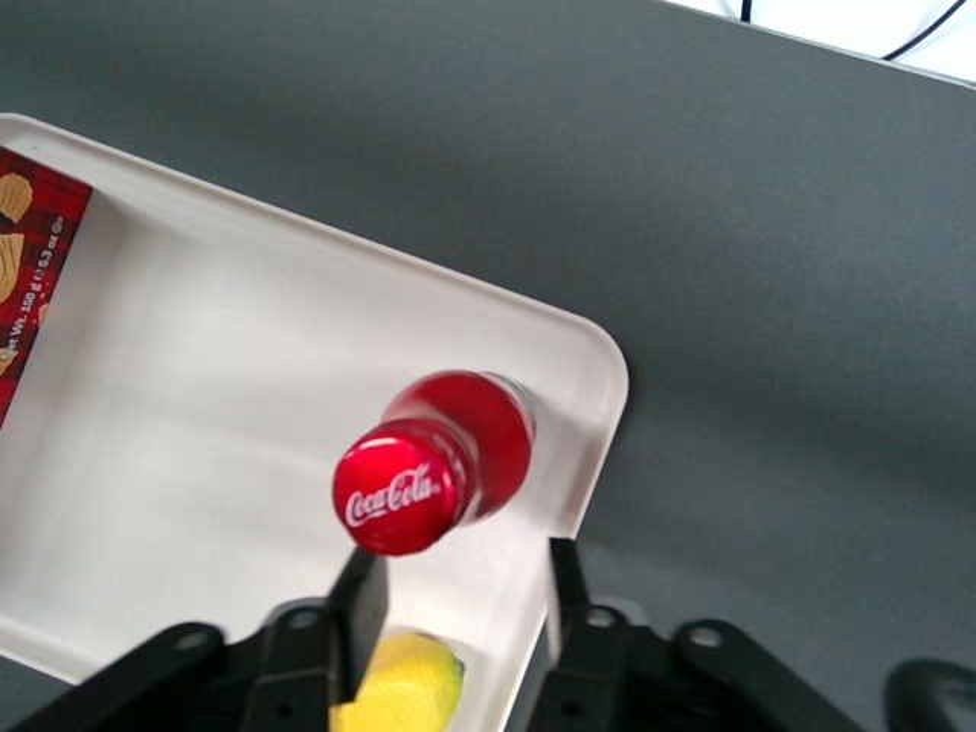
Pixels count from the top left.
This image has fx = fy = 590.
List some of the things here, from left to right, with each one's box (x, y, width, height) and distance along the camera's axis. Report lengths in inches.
- white plastic tray: [0, 116, 627, 614], 12.3 in
- red snack box: [0, 146, 92, 281], 11.4 in
- yellow lemon: [329, 633, 136, 99], 10.3 in
- red Coca-Cola bottle: [332, 371, 203, 184], 4.9 in

